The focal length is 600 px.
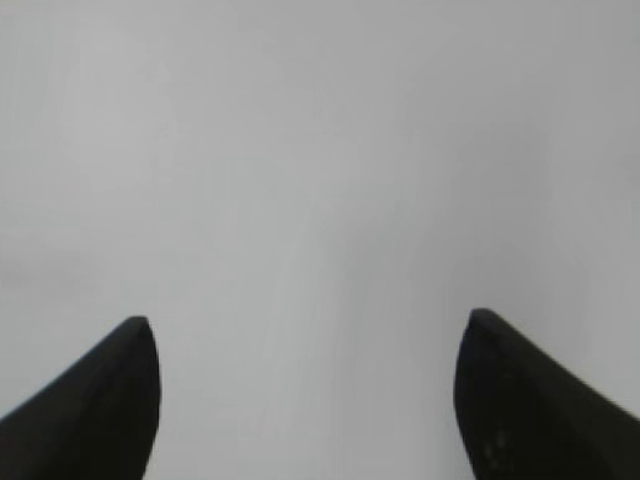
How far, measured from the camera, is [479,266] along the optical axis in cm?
35.6

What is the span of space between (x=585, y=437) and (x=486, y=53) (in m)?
0.294

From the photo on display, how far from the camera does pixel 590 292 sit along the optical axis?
0.364m

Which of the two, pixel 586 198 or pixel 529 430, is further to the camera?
pixel 586 198

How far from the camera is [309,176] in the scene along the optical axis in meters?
0.339

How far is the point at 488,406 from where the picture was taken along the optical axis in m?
0.106

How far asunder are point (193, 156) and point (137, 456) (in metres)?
0.243

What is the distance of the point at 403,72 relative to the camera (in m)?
0.333

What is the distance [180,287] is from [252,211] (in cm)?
6.0

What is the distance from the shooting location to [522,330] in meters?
0.365

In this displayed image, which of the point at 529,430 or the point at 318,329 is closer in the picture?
the point at 529,430

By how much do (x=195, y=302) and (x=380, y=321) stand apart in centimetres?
10.9

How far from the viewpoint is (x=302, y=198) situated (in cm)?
34.0

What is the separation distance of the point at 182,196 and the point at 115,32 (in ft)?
0.300

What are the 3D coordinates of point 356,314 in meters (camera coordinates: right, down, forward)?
(0.021, 0.044, 0.354)

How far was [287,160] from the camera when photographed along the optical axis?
1.103 feet

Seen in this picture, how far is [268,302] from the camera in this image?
1.144 feet

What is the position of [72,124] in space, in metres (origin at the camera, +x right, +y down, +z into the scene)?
(-0.132, -0.061, 0.324)

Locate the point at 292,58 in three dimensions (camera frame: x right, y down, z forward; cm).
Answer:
(-1.5, -9.8, 32.7)

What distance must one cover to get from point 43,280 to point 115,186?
0.066 m

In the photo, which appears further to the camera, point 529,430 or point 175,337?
point 175,337
